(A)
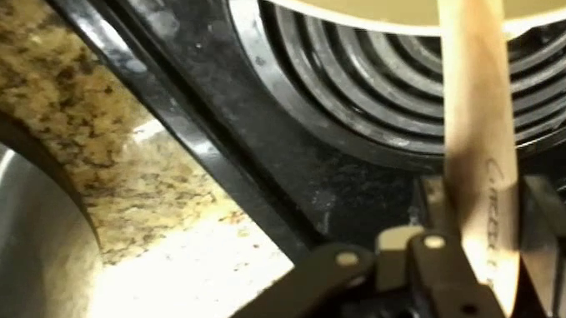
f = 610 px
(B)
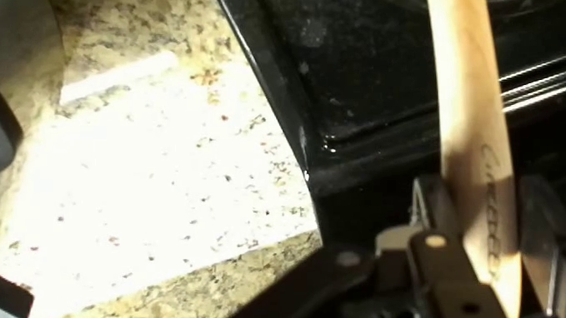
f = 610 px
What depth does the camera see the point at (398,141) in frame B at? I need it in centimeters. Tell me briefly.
The depth is 36.9 centimeters.
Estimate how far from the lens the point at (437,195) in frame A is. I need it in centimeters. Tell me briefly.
Looks like 14.8 centimeters.
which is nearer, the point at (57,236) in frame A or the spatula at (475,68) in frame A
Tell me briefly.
The spatula at (475,68) in frame A sits closer.
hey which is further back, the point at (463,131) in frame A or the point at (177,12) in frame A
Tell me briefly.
The farther one is the point at (177,12) in frame A.
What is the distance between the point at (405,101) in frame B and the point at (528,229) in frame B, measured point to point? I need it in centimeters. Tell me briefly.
Roughly 23.3 centimeters.
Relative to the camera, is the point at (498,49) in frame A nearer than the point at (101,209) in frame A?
yes
